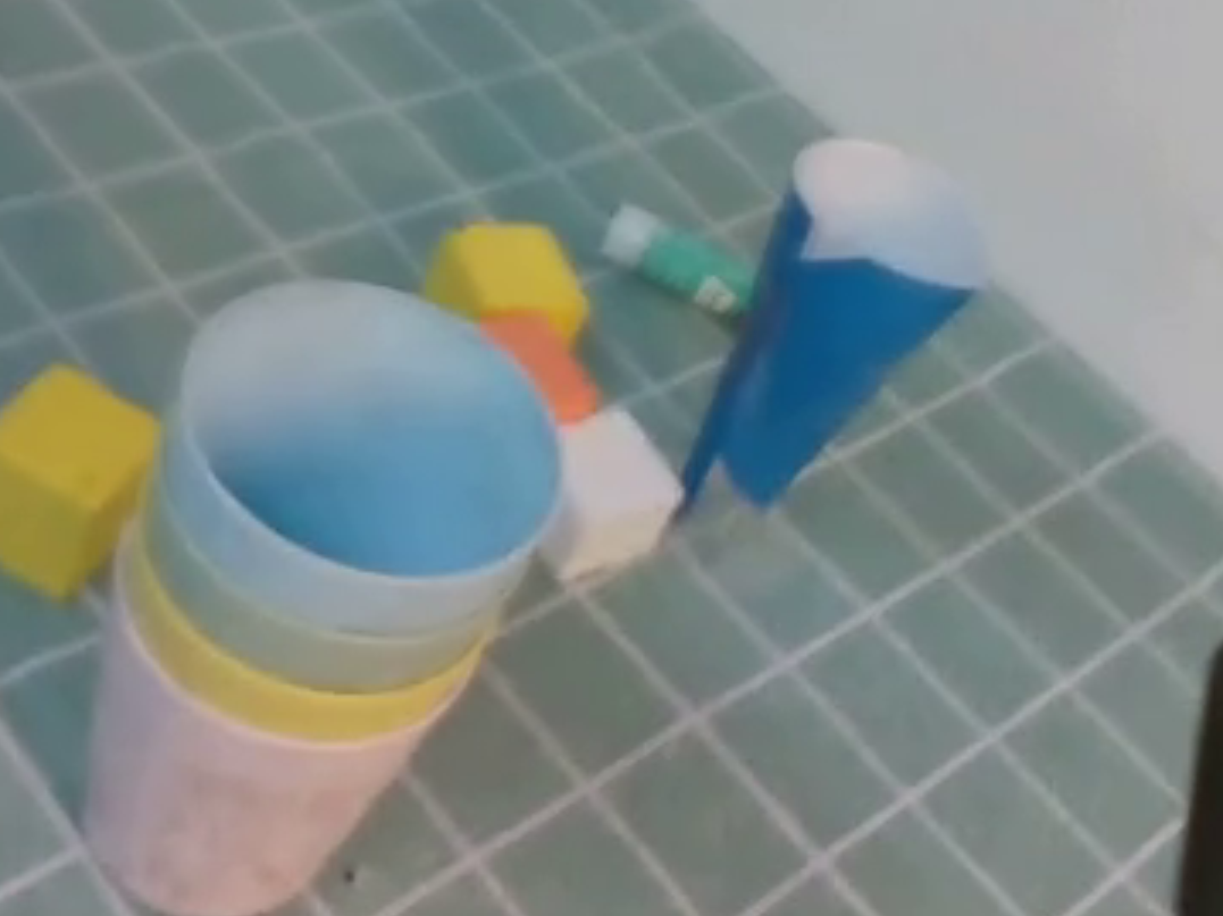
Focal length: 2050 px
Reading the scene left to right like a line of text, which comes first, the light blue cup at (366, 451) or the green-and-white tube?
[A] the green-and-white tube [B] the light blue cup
[B] the light blue cup
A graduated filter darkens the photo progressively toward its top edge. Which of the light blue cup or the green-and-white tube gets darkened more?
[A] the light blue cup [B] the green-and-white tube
[B] the green-and-white tube
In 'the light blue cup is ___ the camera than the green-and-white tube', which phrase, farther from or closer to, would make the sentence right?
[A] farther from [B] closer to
[B] closer to
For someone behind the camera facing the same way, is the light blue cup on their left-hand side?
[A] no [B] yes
[B] yes
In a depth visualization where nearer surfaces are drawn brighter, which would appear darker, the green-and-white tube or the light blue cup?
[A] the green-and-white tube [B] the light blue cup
[A] the green-and-white tube
